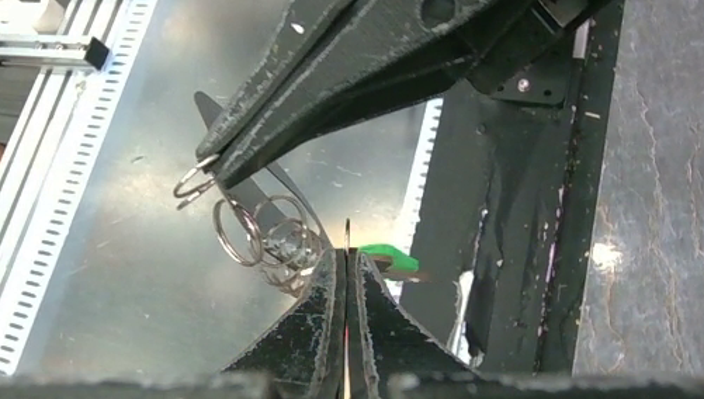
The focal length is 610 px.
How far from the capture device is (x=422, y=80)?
17.7 centimetres

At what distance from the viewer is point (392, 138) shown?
548 millimetres

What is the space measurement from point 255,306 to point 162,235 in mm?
125

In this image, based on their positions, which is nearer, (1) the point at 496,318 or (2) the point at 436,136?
(1) the point at 496,318

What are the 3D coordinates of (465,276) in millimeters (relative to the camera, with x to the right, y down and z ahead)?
(91, 61, 487)

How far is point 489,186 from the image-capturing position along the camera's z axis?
0.51 metres

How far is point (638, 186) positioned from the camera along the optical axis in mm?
476

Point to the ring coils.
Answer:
(264, 235)

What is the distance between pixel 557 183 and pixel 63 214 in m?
0.48

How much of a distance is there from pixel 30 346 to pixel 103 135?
0.22m

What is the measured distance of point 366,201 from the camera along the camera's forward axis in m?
0.54

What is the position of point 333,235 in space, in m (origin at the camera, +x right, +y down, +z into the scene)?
(-0.016, 0.031, 0.534)

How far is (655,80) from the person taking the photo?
50.0 cm

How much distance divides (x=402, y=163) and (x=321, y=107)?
1.284ft

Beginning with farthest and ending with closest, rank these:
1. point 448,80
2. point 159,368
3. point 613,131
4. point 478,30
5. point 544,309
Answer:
point 159,368
point 613,131
point 544,309
point 448,80
point 478,30

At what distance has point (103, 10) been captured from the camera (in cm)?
70.6

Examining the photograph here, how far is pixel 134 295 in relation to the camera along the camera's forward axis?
0.57 metres

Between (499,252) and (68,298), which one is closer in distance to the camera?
(499,252)
